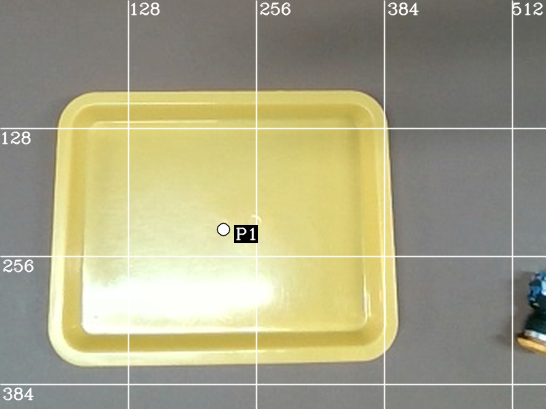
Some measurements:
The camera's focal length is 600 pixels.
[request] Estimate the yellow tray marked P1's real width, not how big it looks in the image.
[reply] 0.334 metres
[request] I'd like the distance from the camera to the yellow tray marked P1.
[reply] 0.615 metres
